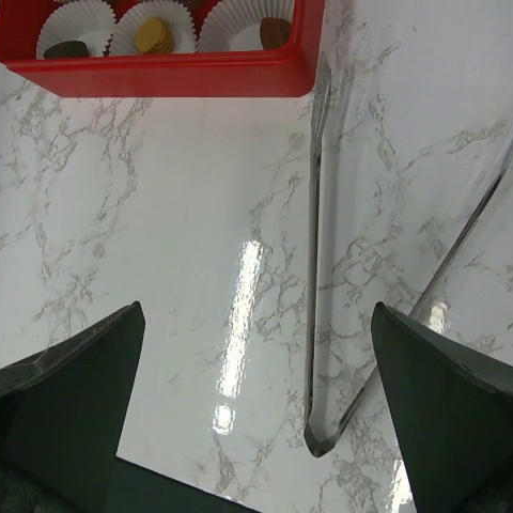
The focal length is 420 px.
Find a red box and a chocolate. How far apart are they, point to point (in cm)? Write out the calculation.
Red box: pixel (282, 72), depth ≈ 27.7 cm
Chocolate: pixel (68, 48), depth ≈ 35.3 cm
Offset in the image plane ≈ 18.7 cm
Depth offset = 35.3 - 27.7 = 7.6 cm
Straight-line distance = sqrt(offset in the image plane^2 + depth offset^2) = sqrt(18.7^2 + 7.6^2) = 20.2 cm
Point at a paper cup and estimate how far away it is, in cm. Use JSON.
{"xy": [81, 20], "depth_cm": 36.1}
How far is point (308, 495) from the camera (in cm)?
30.2
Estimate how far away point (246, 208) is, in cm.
32.5
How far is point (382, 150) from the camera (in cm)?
29.6
